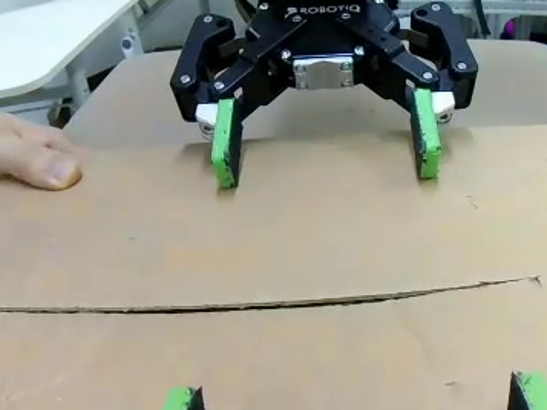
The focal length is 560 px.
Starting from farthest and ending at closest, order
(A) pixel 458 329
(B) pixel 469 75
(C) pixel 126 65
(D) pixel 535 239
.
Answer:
(C) pixel 126 65, (B) pixel 469 75, (D) pixel 535 239, (A) pixel 458 329

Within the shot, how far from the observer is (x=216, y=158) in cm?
24.8

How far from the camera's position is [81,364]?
181 mm

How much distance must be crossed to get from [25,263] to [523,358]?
7.97 inches

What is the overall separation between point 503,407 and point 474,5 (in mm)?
1521

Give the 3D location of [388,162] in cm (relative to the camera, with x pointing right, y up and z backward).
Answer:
(5.5, 2.0, -26.2)

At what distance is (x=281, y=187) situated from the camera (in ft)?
0.836

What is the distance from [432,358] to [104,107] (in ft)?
1.771

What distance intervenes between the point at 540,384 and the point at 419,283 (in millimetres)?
70

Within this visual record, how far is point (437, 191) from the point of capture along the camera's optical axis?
239mm

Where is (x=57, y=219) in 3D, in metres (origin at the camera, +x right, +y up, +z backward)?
(-0.105, -0.006, -0.256)

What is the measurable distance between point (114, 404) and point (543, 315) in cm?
14.1

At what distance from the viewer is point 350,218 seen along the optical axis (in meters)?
0.231

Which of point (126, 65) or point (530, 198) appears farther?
point (126, 65)

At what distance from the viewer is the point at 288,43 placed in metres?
0.279

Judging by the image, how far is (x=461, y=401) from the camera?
0.469 feet

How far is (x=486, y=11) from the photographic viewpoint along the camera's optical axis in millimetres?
1464

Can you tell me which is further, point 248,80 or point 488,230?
point 248,80

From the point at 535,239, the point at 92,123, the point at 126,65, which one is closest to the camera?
the point at 535,239

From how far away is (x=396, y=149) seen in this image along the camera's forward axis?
27.1 cm

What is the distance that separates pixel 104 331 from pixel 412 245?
12.2 cm

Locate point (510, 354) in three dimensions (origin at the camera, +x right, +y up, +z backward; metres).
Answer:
(0.072, -0.045, -0.153)

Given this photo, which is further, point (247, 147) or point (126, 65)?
point (126, 65)
